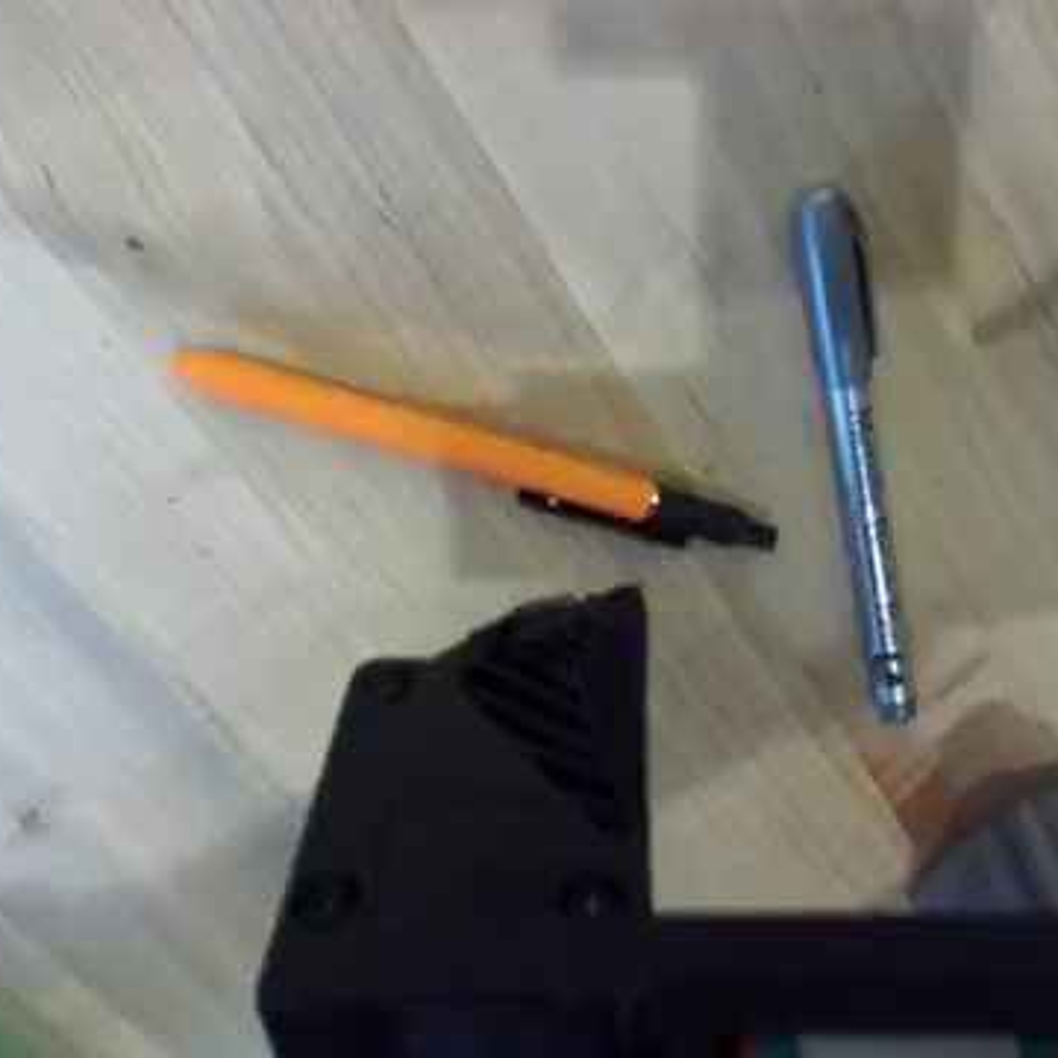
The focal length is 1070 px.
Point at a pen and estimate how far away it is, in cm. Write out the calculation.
Location: (574, 486)
Endpoints: (172, 366), (771, 546)
Span in pixels = sqrt((771 - 172)^2 + (546 - 366)^2) = 625 px
Actual span: about 14.5 cm
Depth = focal length * actual span / span in pixels = 1070 * 14.5 / 625 = 24.8 cm
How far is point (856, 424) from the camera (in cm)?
25.8
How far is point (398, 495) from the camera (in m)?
0.261
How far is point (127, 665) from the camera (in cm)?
27.3
